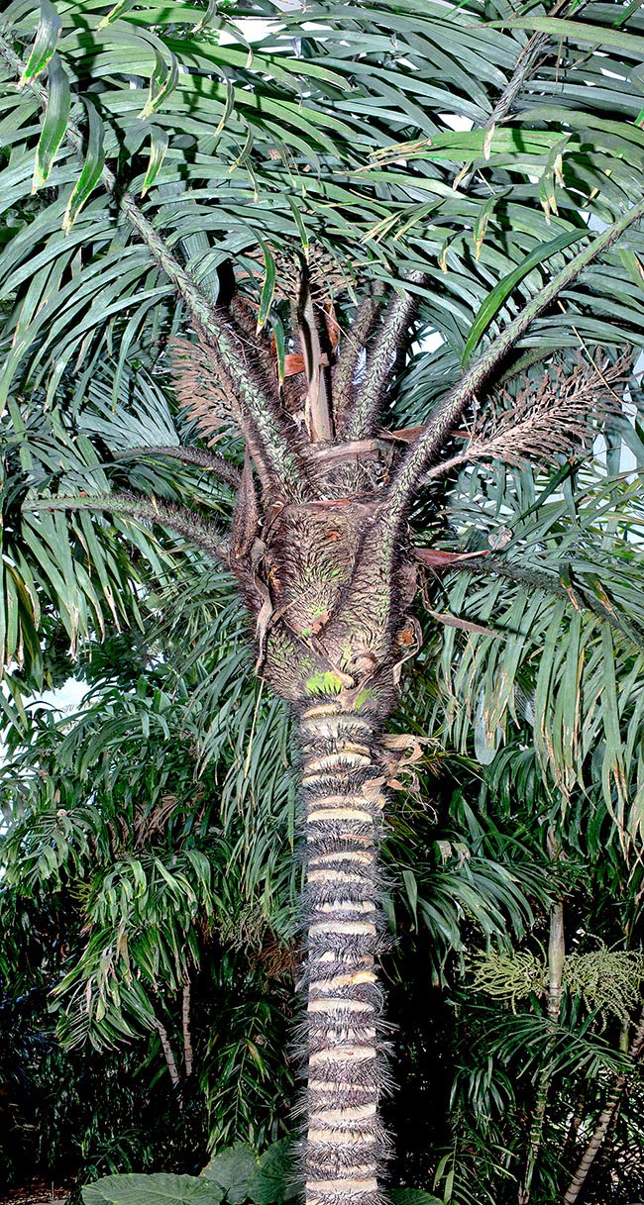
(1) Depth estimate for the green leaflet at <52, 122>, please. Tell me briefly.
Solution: 10.2 ft.
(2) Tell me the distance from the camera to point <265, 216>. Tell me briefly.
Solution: Roughly 13.6 ft.
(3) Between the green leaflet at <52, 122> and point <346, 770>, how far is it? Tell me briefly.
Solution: Best guess: 6.7 ft.
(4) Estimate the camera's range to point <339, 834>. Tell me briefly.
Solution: Roughly 13.9 ft.
